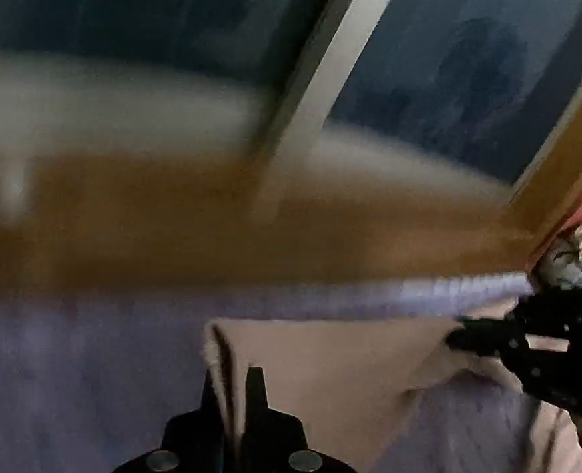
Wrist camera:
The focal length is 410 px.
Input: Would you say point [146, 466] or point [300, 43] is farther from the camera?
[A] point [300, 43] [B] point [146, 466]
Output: A
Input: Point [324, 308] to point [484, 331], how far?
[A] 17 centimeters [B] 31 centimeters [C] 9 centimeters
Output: A
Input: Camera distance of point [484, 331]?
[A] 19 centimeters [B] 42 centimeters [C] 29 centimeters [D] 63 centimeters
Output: C
